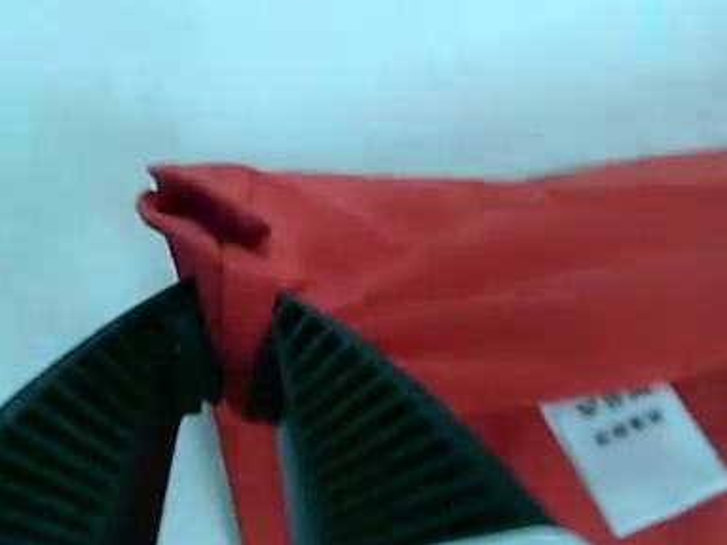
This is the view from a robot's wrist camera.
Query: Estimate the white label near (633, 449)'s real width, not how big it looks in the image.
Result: Approx. 2.7 centimeters
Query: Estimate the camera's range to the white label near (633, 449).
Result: Approx. 18.8 centimeters
